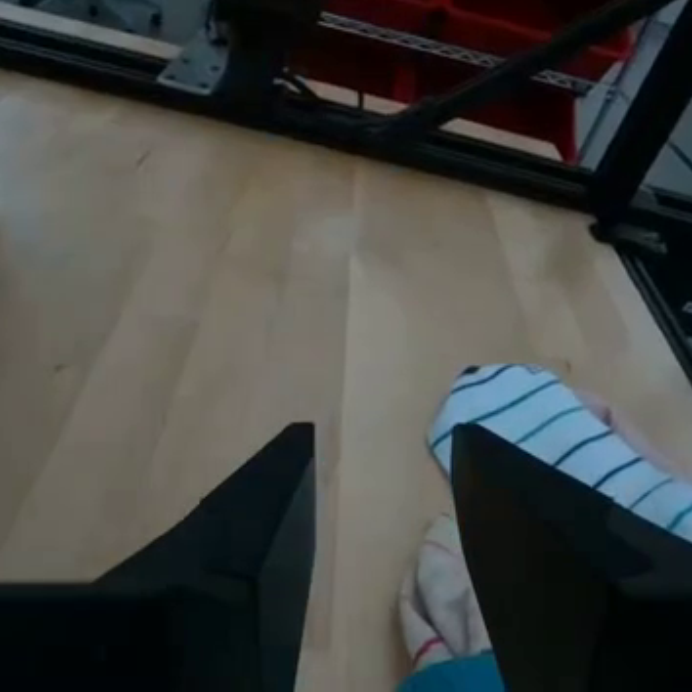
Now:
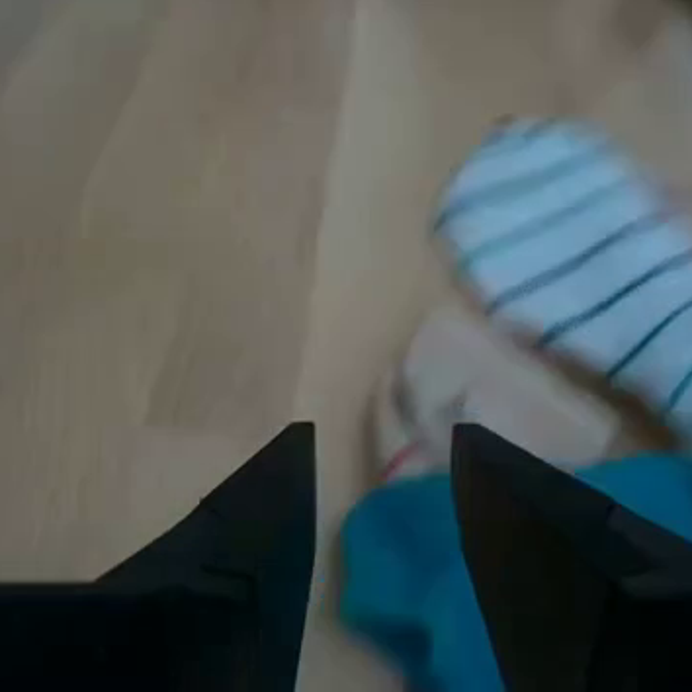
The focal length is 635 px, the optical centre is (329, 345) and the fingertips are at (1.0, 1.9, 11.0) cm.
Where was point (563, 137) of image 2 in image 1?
[524, 369]
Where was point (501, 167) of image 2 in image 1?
[477, 397]
